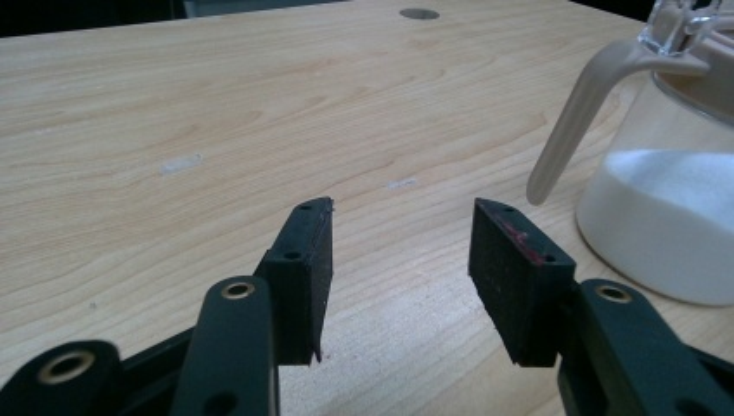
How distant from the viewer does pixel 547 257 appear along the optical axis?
0.07 metres

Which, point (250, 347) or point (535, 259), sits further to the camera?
point (535, 259)

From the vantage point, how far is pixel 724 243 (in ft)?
0.59

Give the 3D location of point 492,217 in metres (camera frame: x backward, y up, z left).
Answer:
(-0.091, -0.002, -0.030)

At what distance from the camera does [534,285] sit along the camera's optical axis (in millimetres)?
72

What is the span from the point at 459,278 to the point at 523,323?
13.9 centimetres

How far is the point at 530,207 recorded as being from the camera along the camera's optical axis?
0.26 m

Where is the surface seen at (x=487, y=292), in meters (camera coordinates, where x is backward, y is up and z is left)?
(-0.094, -0.021, -0.030)

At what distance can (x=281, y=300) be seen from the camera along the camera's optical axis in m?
0.07

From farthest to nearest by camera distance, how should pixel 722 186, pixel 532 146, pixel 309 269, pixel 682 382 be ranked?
pixel 532 146 → pixel 722 186 → pixel 309 269 → pixel 682 382

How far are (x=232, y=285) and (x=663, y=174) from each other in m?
0.21

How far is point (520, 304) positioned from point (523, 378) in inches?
4.54

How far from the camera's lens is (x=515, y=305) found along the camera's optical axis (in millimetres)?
80

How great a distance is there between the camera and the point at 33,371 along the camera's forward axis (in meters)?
0.05

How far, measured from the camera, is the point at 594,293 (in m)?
0.07

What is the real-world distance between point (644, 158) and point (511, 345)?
169 mm

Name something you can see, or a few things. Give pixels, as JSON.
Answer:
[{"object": "jar", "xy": [663, 198]}]

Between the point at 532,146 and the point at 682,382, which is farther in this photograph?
the point at 532,146
